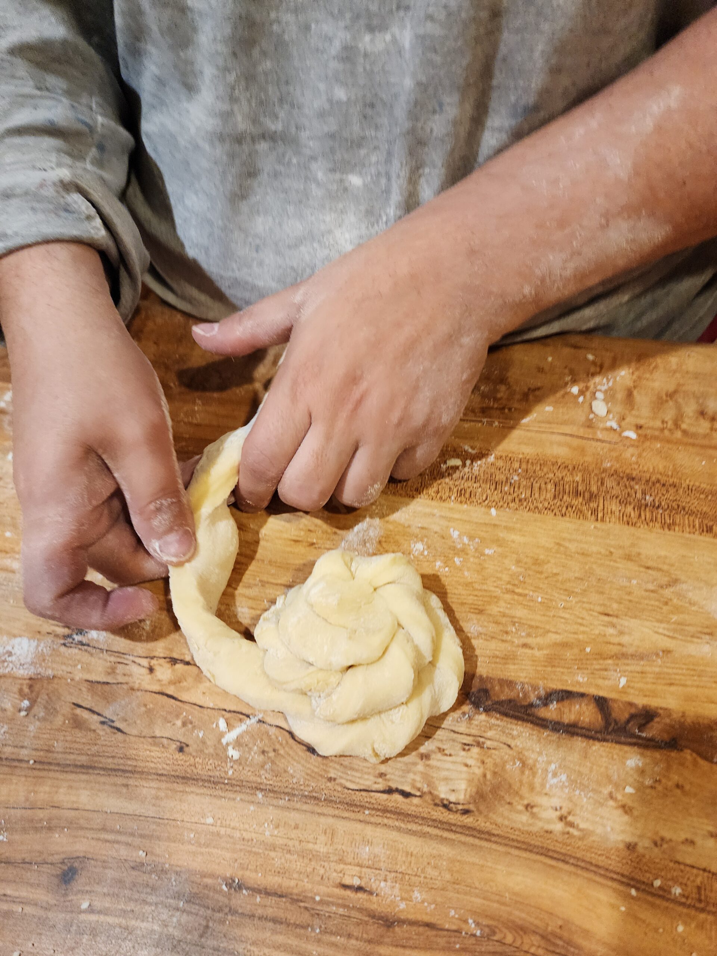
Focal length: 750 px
4.7 centimeters of clearance, enough for the coiled dough spiral seen at (318, 633)?
=> no
What's the depth of the coiled dough spiral seen at (318, 633) in this frame? Tell me briefly.
=> 34 centimeters, roughly.
